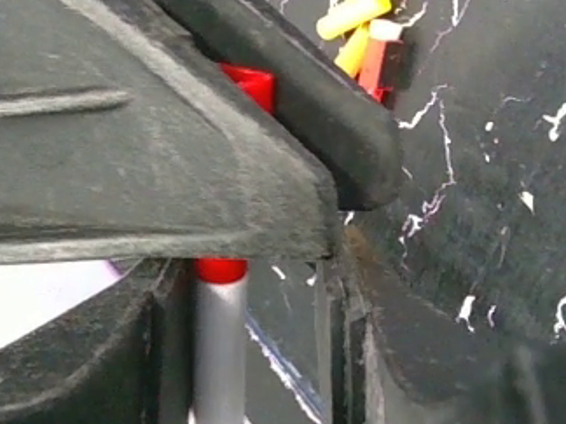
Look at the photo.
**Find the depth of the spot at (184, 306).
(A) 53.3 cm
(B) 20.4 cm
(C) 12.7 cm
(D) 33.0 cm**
(C)

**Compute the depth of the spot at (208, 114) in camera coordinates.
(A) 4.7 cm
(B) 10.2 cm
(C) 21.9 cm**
(B)

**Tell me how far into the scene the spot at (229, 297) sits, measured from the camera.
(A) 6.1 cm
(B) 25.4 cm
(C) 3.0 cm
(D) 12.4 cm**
(D)

